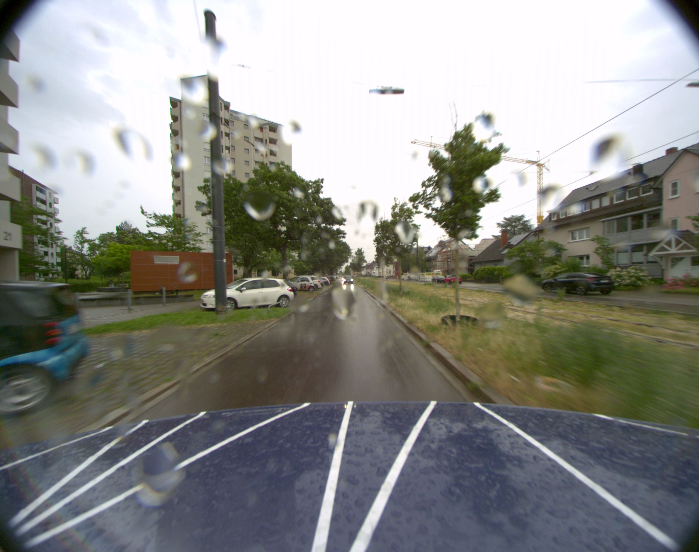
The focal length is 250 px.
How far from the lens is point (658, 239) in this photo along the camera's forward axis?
1885 centimetres

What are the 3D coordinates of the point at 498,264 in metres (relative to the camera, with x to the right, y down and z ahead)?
(24.76, -1.85, 40.62)

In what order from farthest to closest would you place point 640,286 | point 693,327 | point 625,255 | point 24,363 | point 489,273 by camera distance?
point 489,273, point 625,255, point 640,286, point 693,327, point 24,363

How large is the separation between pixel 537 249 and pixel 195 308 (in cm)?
3315

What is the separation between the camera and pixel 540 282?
25519 mm

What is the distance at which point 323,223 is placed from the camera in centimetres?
1920

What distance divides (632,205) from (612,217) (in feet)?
5.57

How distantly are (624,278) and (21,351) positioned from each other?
2841 cm

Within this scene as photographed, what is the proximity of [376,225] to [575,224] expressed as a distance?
23055 mm

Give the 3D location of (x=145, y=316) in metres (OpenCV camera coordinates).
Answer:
(-8.13, 1.62, 9.85)

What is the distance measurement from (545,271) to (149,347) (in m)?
31.6

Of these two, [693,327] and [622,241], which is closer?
[693,327]

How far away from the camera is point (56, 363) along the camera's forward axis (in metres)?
3.16

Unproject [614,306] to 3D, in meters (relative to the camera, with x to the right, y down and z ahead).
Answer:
(10.64, 1.24, 9.77)

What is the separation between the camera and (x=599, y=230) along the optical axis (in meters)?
23.9

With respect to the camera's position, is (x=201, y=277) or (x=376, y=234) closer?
(x=376, y=234)

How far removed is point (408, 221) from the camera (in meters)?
13.4

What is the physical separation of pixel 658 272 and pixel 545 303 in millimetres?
14869

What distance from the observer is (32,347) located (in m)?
2.87

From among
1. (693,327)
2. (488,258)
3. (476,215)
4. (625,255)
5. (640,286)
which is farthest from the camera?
(488,258)

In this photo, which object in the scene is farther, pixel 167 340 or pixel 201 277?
pixel 201 277

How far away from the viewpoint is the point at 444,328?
5946mm

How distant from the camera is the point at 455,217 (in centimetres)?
602
